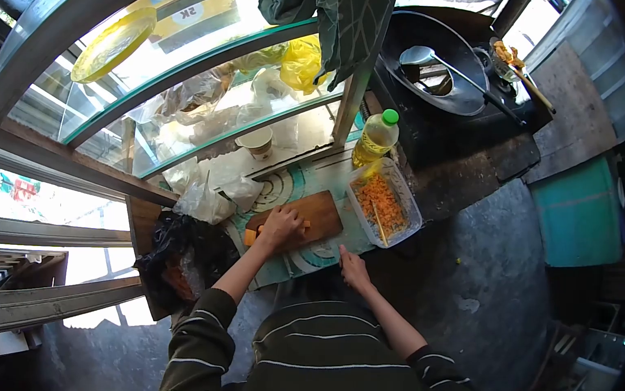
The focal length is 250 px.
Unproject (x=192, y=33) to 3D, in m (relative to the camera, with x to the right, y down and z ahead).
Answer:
(-0.241, -0.353, 0.407)

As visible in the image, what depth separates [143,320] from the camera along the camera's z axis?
1.20m

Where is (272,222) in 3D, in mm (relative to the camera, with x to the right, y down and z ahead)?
(-87, 59, 543)

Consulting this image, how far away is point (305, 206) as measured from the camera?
1.993 ft

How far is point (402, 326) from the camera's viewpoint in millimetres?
393

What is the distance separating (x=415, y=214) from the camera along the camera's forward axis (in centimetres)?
57.4

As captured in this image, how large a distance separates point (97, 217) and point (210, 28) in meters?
1.70

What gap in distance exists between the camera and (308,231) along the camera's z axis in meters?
0.61

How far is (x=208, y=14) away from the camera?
388 mm

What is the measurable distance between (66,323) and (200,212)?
2145 mm

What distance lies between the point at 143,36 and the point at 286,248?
1.797 ft

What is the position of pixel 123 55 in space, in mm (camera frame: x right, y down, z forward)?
(-258, -206, 236)

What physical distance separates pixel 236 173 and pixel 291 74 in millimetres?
258

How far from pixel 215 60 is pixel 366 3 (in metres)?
0.18

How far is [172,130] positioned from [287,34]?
0.52 metres

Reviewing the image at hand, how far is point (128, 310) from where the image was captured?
3.905ft

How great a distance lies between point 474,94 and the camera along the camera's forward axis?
0.56 m

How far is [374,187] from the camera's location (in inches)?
25.46
